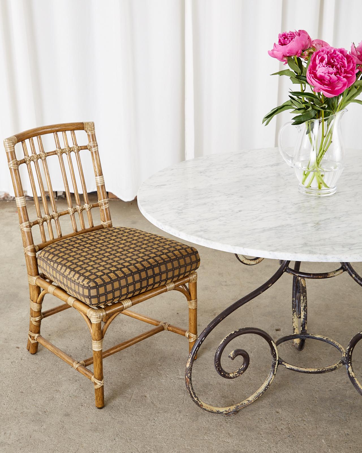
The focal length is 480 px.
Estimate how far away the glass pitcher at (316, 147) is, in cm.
139.6
